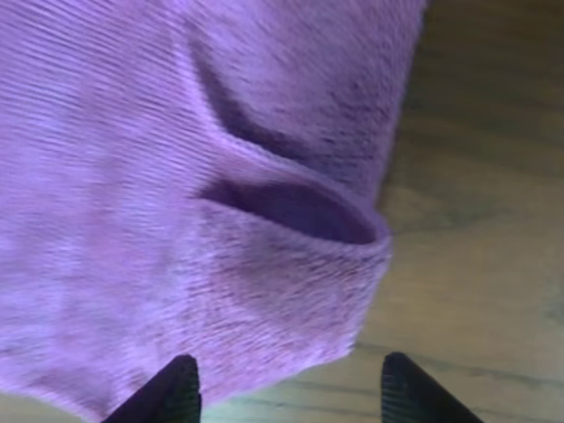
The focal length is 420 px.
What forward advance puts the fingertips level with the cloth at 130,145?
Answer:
62 mm
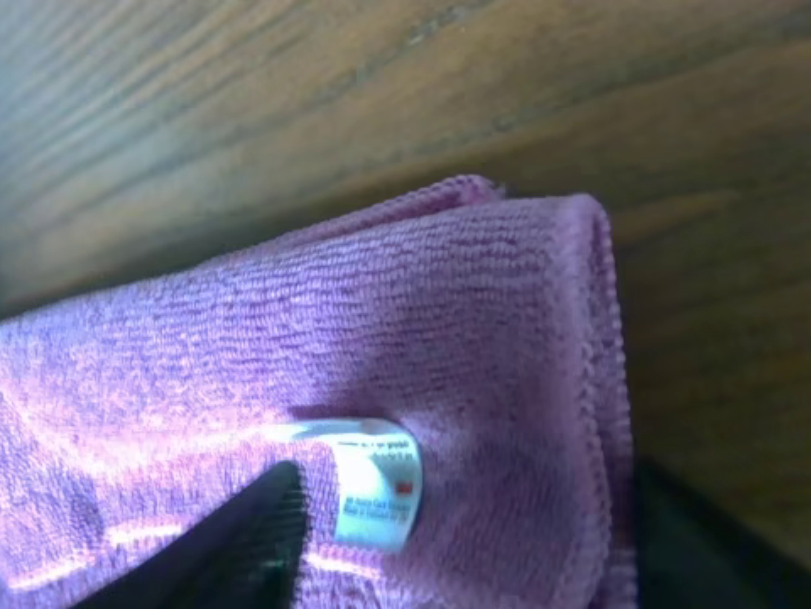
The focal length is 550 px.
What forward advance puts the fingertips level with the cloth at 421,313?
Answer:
12 mm
